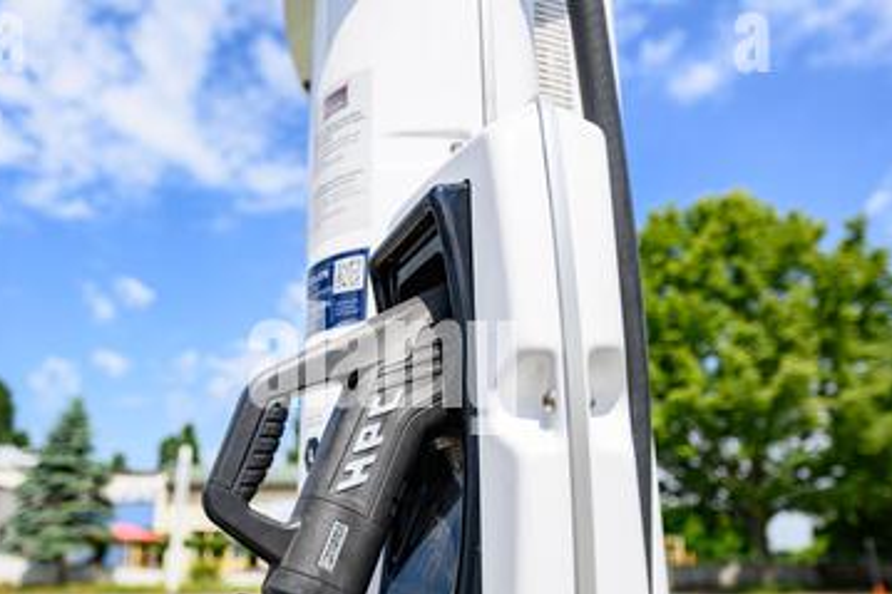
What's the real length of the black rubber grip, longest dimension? Approximately 3.7 in
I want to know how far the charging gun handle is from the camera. Approximately 35.7 in
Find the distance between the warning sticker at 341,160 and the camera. Approximately 39.7 in
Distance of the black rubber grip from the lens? Approximately 35.8 in
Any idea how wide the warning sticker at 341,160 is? Approximately 2.2 in
